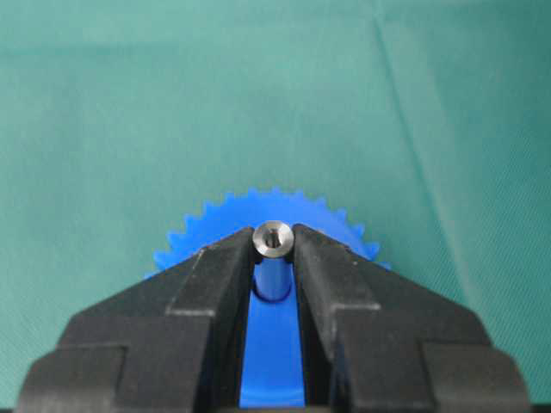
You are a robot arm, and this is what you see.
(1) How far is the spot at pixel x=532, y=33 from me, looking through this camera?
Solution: 274 mm
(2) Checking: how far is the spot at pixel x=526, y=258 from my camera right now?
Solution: 225 mm
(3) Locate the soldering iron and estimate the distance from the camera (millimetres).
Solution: no soldering iron visible
